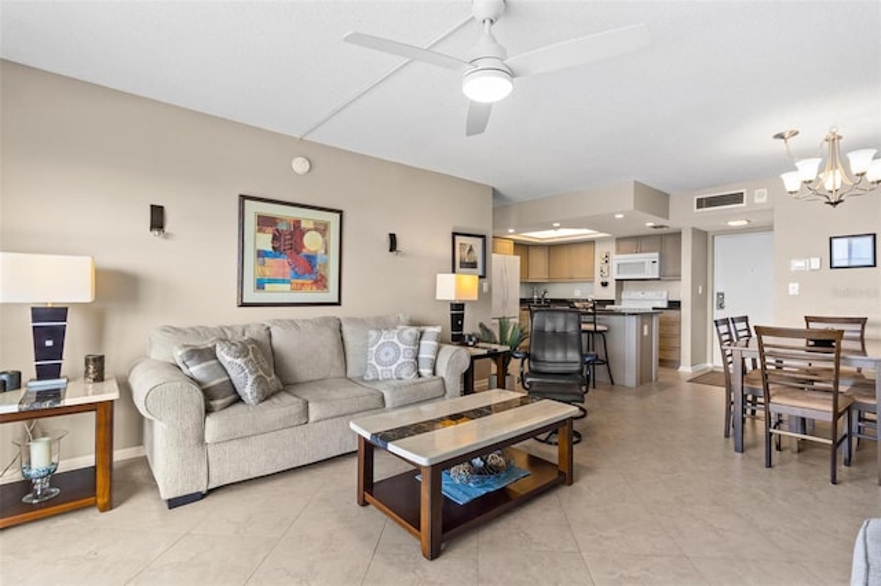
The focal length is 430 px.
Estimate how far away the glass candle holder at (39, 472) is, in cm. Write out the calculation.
Edges: (29, 432), (29, 504)
Actual span ≈ 36.4 cm
Apparent span = 504 - 432 = 72 px
Depth = focal length * actual span / apparent span = 430 * 36.4 / 72 = 217.4 cm
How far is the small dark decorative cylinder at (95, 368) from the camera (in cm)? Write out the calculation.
Edges: (94, 353), (94, 382)
Actual span ≈ 16.9 cm
Apparent span = 382 - 353 = 29 px
Depth = focal length * actual span / apparent span = 430 * 16.9 / 29 = 250.6 cm
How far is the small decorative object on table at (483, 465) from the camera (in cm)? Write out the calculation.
Edges: (451, 478), (509, 459)
Actual span ≈ 34.9 cm
Apparent span = sqrt((509 - 451)^2 + (478 - 459)^2) = 61 px
Depth = focal length * actual span / apparent span = 430 * 34.9 / 61 = 246.0 cm
